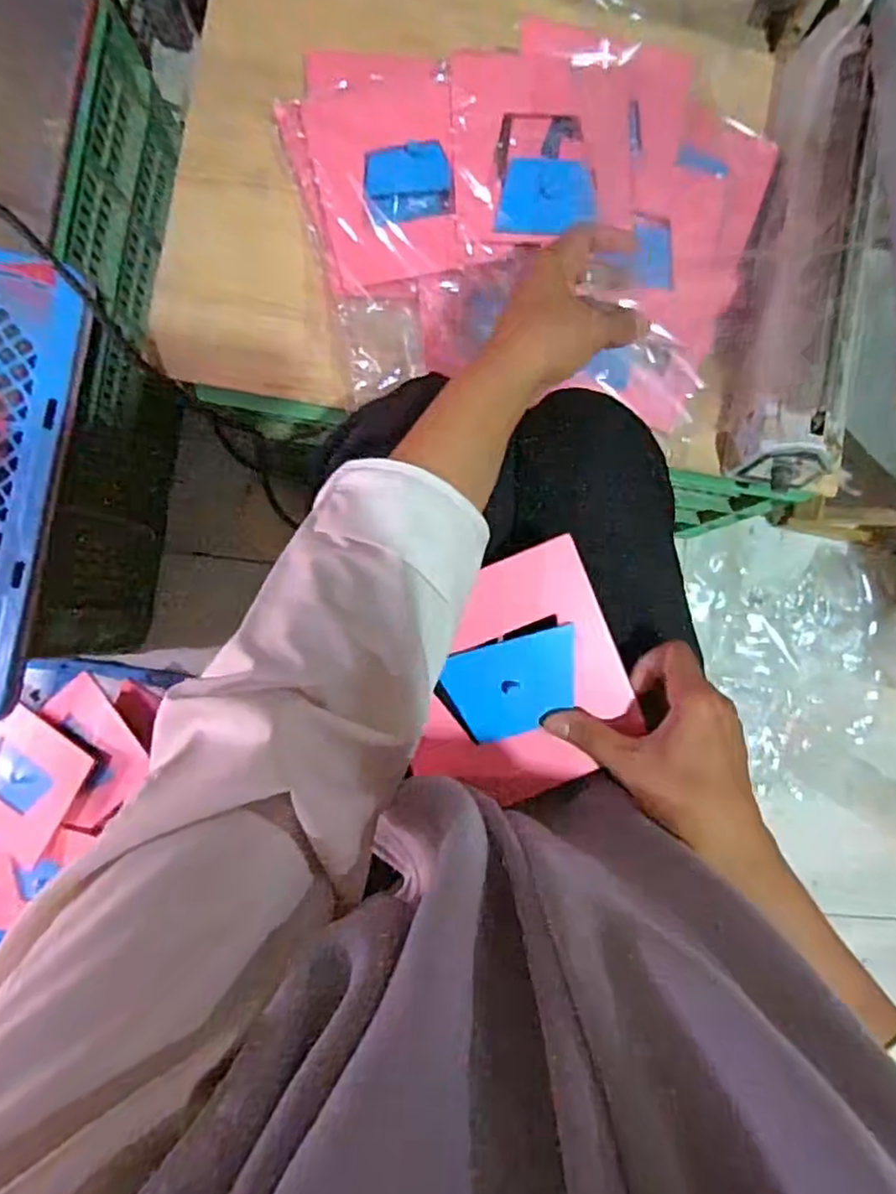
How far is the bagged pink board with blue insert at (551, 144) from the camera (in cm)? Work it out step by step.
Endpoints: (477, 52), (478, 260)
Real size ≈ 16.5 cm
Apparent size = √((478 − 477)² + (260 − 52)²) = 208 px
Focal length ≈ 640 px
Depth = focal length × real size / apparent size = 640 × 16.5 / 208 = 50.8 cm
